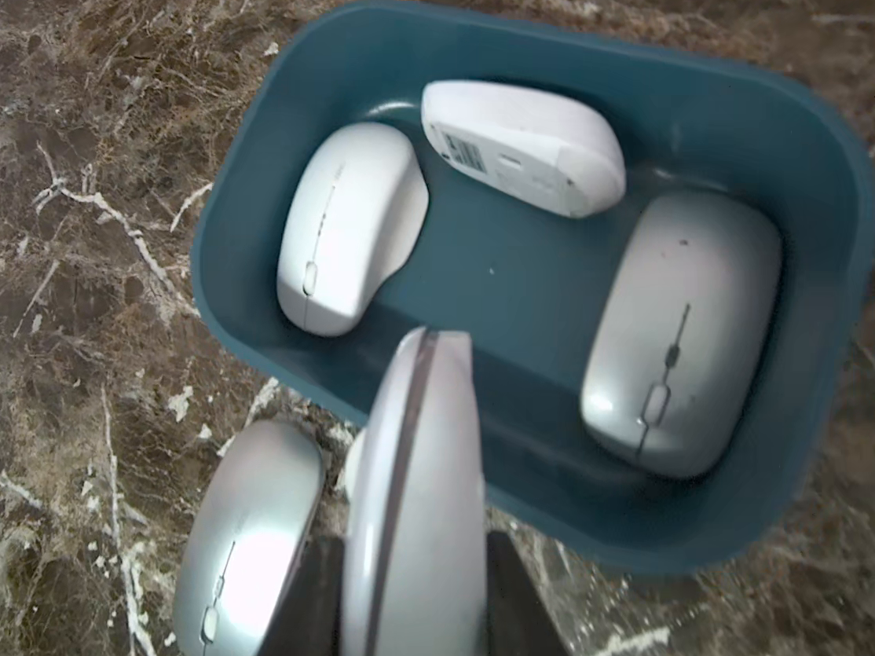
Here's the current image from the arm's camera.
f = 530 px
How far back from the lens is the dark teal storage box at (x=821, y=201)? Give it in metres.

0.186

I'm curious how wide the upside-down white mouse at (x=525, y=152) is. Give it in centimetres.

5.1

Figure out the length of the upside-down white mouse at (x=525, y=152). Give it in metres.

0.092

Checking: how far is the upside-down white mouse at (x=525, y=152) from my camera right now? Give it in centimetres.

21.9

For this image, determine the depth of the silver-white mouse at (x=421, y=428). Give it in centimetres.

7.5

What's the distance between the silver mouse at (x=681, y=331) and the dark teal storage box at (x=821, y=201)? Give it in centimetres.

6.3

